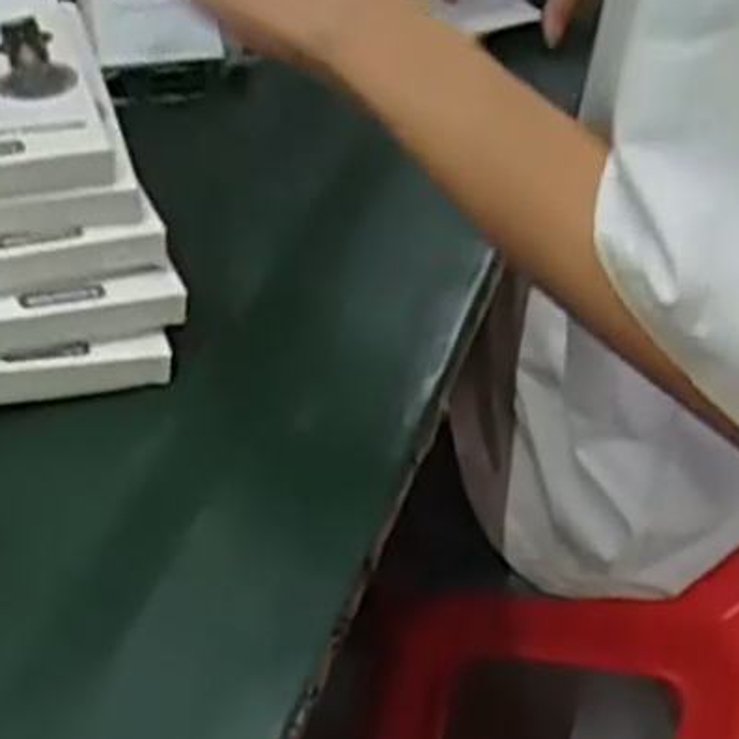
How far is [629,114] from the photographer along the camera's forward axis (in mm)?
461

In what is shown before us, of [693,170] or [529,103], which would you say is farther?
[529,103]

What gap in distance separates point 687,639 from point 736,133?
0.505 metres

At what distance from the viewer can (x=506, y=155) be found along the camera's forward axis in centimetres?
50.0

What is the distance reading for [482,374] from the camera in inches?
28.79

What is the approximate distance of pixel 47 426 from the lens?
554 mm

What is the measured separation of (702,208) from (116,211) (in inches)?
9.41

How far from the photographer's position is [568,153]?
0.496 meters

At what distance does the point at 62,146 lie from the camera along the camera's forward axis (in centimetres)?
52.1

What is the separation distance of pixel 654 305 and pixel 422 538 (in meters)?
0.360

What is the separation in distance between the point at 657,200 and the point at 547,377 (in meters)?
0.282

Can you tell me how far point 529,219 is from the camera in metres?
0.501

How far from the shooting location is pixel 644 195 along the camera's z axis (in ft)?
1.485

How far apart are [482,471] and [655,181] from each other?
0.333 meters

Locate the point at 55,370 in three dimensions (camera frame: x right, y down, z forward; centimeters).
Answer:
(-13.1, 0.1, 54.4)

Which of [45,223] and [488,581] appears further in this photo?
[488,581]

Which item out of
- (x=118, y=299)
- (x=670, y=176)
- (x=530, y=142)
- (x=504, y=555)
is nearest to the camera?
(x=670, y=176)

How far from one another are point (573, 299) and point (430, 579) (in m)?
0.363

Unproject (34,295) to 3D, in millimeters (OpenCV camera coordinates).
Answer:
(-137, -30, 535)

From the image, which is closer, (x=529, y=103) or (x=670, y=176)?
(x=670, y=176)

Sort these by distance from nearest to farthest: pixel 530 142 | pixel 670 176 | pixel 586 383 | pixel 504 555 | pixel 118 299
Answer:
pixel 670 176
pixel 530 142
pixel 118 299
pixel 586 383
pixel 504 555

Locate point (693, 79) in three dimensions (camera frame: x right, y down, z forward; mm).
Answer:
(117, -104, 458)

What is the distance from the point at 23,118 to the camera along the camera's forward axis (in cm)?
52.9
